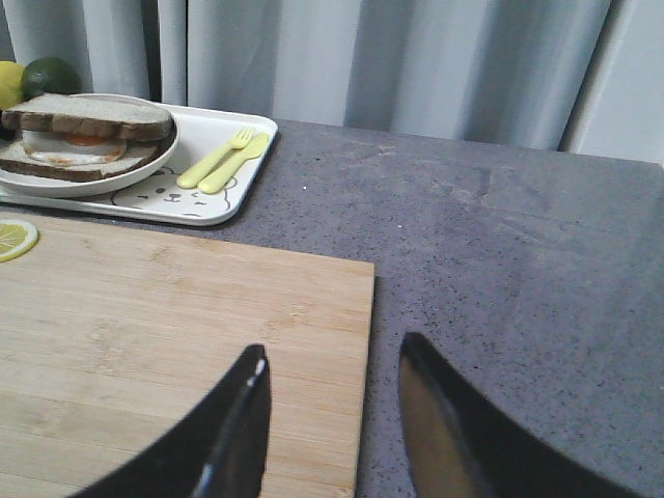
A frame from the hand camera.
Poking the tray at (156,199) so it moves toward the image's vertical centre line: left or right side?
left

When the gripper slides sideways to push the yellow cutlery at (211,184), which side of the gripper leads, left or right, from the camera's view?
left

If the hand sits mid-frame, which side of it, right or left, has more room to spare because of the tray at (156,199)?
right

